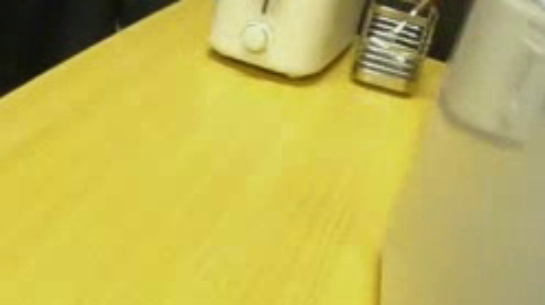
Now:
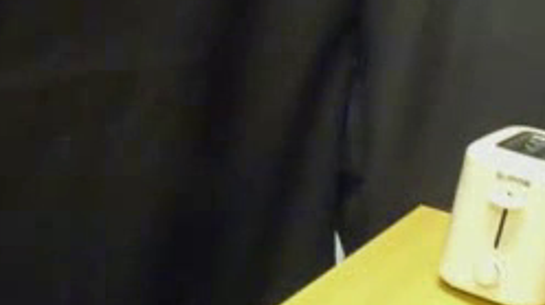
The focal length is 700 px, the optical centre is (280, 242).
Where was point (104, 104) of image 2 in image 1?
out of view
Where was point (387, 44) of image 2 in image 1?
out of view
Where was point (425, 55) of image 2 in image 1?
out of view
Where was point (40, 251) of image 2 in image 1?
out of view
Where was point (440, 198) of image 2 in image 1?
out of view
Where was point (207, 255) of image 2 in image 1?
out of view
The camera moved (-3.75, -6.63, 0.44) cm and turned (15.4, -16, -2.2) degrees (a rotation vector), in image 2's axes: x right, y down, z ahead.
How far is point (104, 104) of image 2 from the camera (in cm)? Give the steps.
In image 1: out of view, so can't triangulate
Depth by eye ≈ 62.3 cm
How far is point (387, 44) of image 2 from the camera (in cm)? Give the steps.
In image 1: out of view, so can't triangulate
Depth by eye ≈ 93.2 cm
